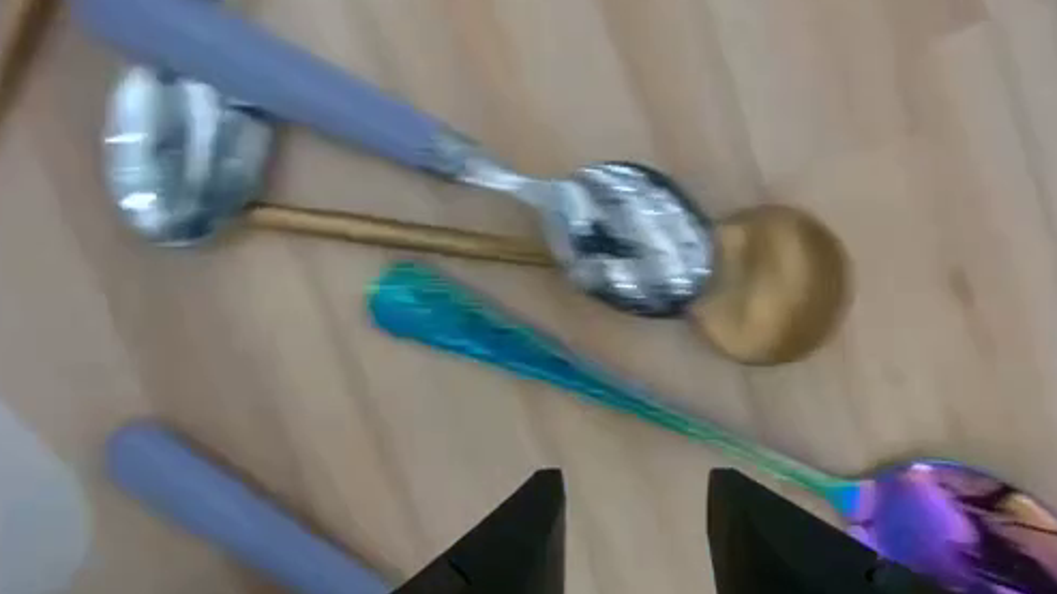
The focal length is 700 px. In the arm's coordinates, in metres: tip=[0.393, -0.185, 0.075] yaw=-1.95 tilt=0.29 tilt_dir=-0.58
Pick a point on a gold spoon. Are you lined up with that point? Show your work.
Gold spoon: at (757, 286)
Spot straight below the gripper: (599, 419)
Error right in the image ~ 0.039 m
Error up in the image ~ 0.036 m
Image right, in the arm's axes = (cos(yaw), sin(yaw)) = (cos(-1.95), sin(-1.95)) = (-0.370, -0.929)
Image up, in the arm's axes = (-sin(yaw), cos(yaw)) = (0.929, -0.370)
Move = error right * image right + error up * image up = 0.039 * (-0.370, -0.929) + 0.036 * (0.929, -0.370) = (0.019, -0.050) m
Goal = tip + move = (0.393, -0.185) + (0.019, -0.050) = (0.412, -0.235) m
Distance to move = sqrt(0.019**2 + (-0.050)**2) = 0.053 m
Lined up (within 0.02 m)? 0.053 >= 0.02, so no
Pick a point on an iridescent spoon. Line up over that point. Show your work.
Iridescent spoon: at (944, 528)
Spot straight below the gripper: (599, 419)
Error right in the image ~ 0.089 m
Error up in the image ~ -0.026 m
Image right, in the arm's axes = (cos(yaw), sin(yaw)) = (cos(-1.95), sin(-1.95)) = (-0.370, -0.929)
Image up, in the arm's axes = (-sin(yaw), cos(yaw)) = (0.929, -0.370)
Move = error right * image right + error up * image up = 0.089 * (-0.370, -0.929) + (-0.026) * (0.929, -0.370) = (-0.057, -0.073) m
Goal = tip + move = (0.393, -0.185) + (-0.057, -0.073) = (0.336, -0.258) m
Distance to move = sqrt((-0.057)**2 + (-0.073)**2) = 0.093 m
Lined up to begin with (within 0.02 m)? 0.093 >= 0.02, so no
